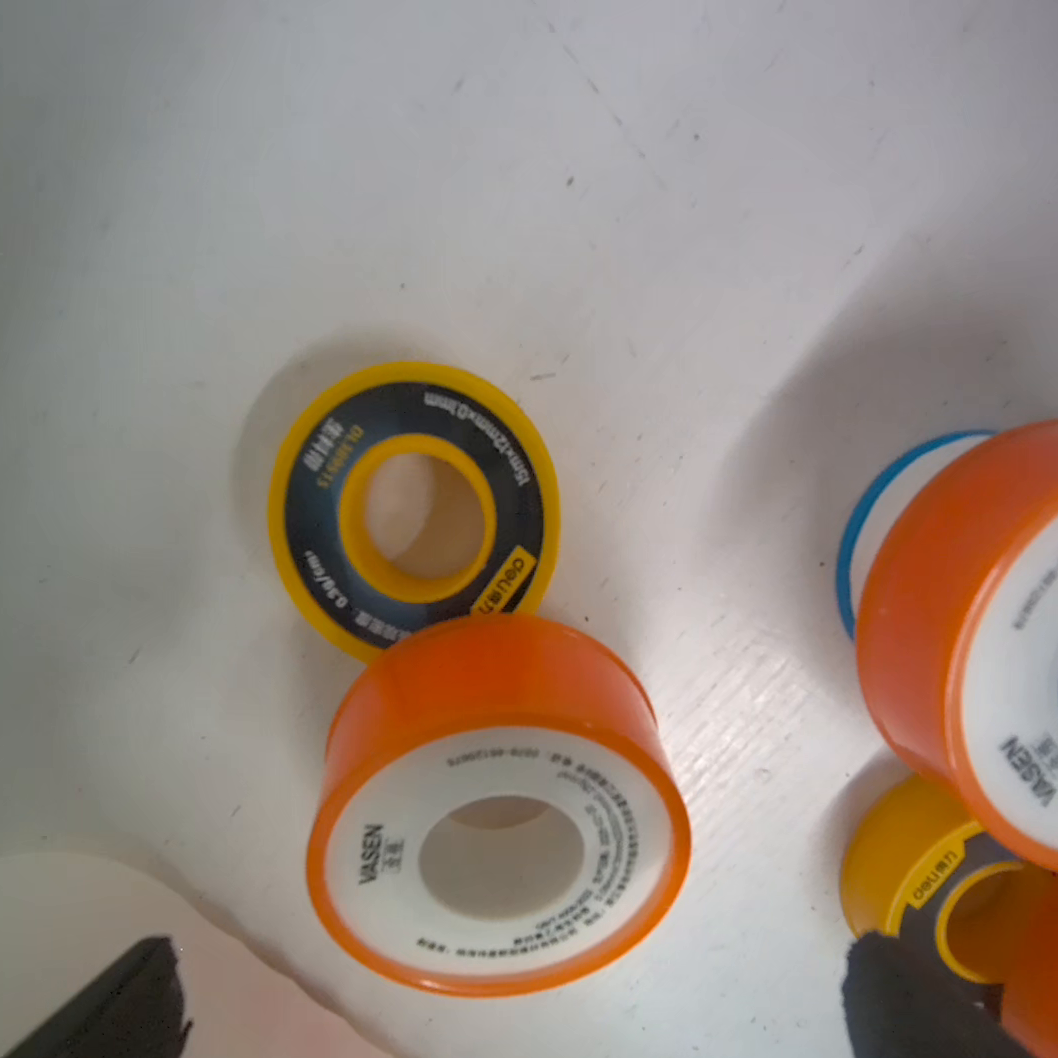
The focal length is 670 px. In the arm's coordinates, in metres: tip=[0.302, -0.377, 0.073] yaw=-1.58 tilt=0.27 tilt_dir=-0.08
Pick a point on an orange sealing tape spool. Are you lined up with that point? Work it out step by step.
Orange sealing tape spool: pixel (477, 893)
Where the gripper would land: (533, 819)
Offset right in the picture ≈ -0.011 m
Offset up in the picture ≈ -0.012 m
Picture right, in the arm's axes = (cos(yaw), sin(yaw)) = (cos(-1.58), sin(-1.58)) = (-0.009, -1.000)
Picture up, in the arm's axes = (-sin(yaw), cos(yaw)) = (1.000, -0.009)
Move = offset right × picture right + offset up × picture up = -0.011 × (-0.009, -1.000) + (-0.012) × (1.000, -0.009) = (-0.012, 0.011) m
New position = tip + move = (0.302, -0.377) + (-0.012, 0.011) = (0.290, -0.366) m
Length of the move = √((-0.012)² + 0.011²) = 0.016 m
Lined up (within 0.02 m)? 0.016 < 0.02, so yes
